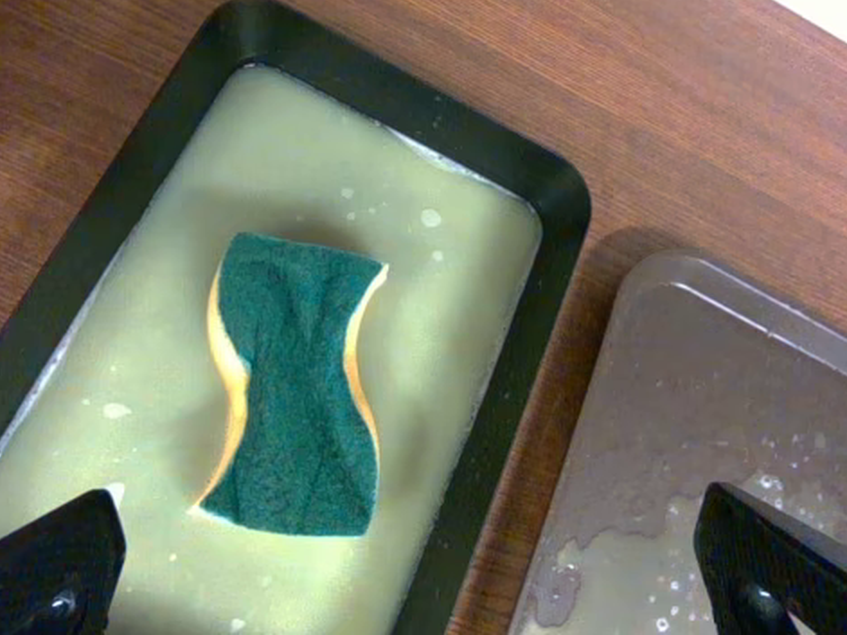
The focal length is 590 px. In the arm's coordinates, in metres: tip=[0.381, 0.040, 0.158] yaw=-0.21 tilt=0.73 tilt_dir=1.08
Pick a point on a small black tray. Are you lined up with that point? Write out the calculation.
Small black tray: at (254, 33)
Spot straight below the gripper: (324, 483)
Error right in the picture ≈ -0.041 m
Error up in the picture ≈ 0.200 m
Picture right, in the arm's axes = (cos(yaw), sin(yaw)) = (cos(-0.21), sin(-0.21)) = (0.978, -0.208)
Picture up, in the arm's axes = (-sin(yaw), cos(yaw)) = (0.208, 0.978)
Move = error right × picture right + error up × picture up = -0.041 × (0.978, -0.208) + 0.200 × (0.208, 0.978) = (0.002, 0.204) m
New position = tip + move = (0.381, 0.040) + (0.002, 0.204) = (0.383, 0.244) m
Distance to move = √(0.002² + 0.204²) = 0.204 m
Lined up (within 0.02 m)? 0.204 ≥ 0.02, so no
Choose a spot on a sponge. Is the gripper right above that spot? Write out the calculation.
Sponge: at (297, 472)
Spot straight below the gripper: (324, 483)
Error right in the picture ≈ -0.011 m
Error up in the picture ≈ 0.005 m
Picture right, in the arm's axes = (cos(yaw), sin(yaw)) = (cos(-0.21), sin(-0.21)) = (0.978, -0.208)
Picture up, in the arm's axes = (-sin(yaw), cos(yaw)) = (0.208, 0.978)
Move = error right × picture right + error up × picture up = -0.011 × (0.978, -0.208) + 0.005 × (0.208, 0.978) = (-0.010, 0.007) m
New position = tip + move = (0.381, 0.040) + (-0.010, 0.007) = (0.371, 0.047) m
Distance to move = √((-0.010)² + 0.007²) = 0.012 m
Lined up (within 0.02 m)? 0.012 < 0.02, so yes
